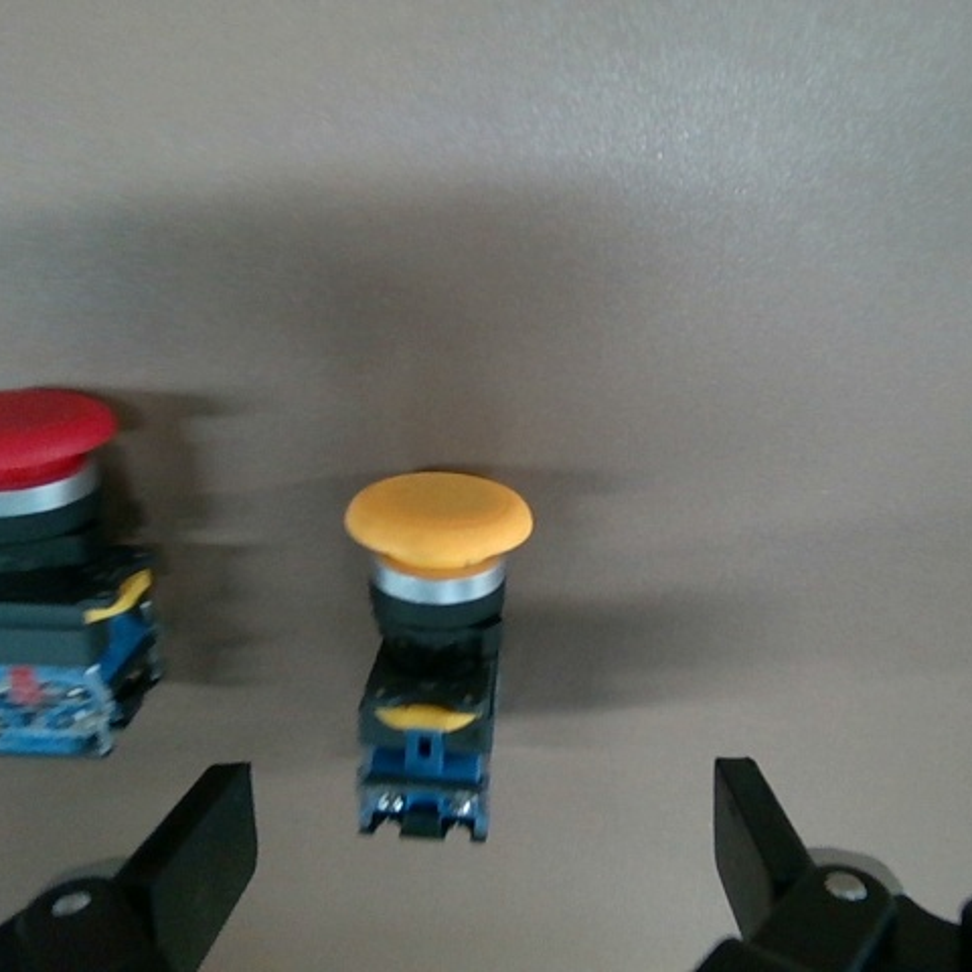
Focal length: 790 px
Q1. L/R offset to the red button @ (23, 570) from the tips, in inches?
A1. 4 inches to the left

